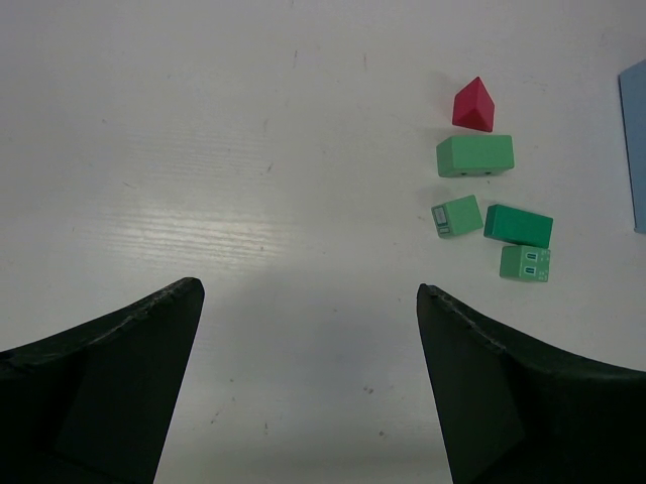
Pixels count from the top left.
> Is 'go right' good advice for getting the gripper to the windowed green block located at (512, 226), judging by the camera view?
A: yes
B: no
A
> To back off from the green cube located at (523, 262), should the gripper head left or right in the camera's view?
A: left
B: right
A
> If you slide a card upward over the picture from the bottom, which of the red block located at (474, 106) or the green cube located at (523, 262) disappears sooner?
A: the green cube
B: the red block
A
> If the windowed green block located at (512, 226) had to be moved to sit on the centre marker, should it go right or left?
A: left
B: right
A
